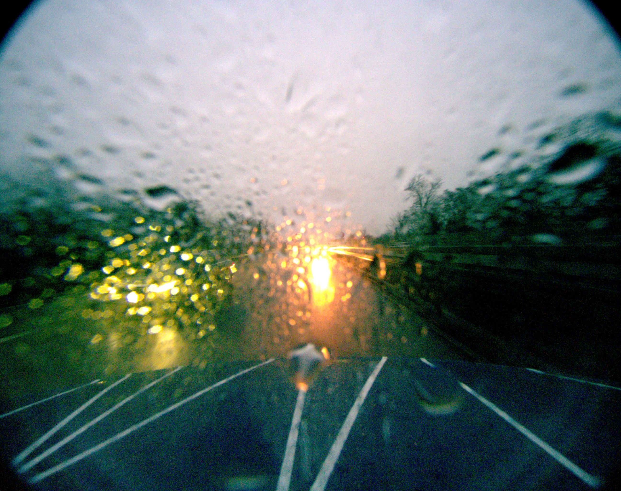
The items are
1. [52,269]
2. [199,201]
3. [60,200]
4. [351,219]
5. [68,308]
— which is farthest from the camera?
[351,219]

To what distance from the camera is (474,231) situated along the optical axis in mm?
29367

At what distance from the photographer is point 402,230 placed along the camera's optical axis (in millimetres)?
58776

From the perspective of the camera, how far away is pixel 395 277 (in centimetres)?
981

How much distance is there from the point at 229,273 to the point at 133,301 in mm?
3885

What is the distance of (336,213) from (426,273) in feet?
77.2

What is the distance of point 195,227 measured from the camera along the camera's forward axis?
22.9 m

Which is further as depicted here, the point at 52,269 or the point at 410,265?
the point at 52,269

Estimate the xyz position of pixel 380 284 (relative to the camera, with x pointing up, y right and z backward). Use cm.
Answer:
(-145, 277, -875)

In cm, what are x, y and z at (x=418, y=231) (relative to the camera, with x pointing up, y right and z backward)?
(363, 2377, -4860)

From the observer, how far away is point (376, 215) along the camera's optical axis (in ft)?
8.84

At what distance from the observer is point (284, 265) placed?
19.4m

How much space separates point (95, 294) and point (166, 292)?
644 cm

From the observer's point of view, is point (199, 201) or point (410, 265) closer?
point (410, 265)

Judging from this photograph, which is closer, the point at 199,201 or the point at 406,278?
the point at 406,278

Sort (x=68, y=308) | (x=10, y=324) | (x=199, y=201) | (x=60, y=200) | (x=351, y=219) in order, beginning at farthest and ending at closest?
(x=351, y=219), (x=199, y=201), (x=60, y=200), (x=68, y=308), (x=10, y=324)

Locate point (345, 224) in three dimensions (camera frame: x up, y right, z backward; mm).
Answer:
(3127, 4615, -29585)

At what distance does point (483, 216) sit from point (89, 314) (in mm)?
43433

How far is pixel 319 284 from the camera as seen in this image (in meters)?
9.45

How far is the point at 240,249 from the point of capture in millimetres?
39178

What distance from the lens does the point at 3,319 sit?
5808 millimetres

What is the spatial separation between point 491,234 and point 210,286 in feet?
93.7

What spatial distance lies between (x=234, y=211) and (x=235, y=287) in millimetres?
29175
